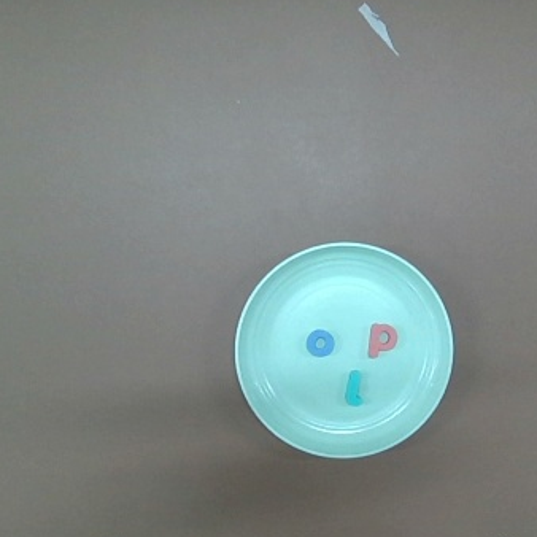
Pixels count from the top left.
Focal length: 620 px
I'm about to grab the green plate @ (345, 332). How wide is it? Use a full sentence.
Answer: The width across the green plate @ (345, 332) works out to 0.196 m.
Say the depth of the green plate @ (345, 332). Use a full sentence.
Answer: The green plate @ (345, 332) is at a depth of 0.578 m.
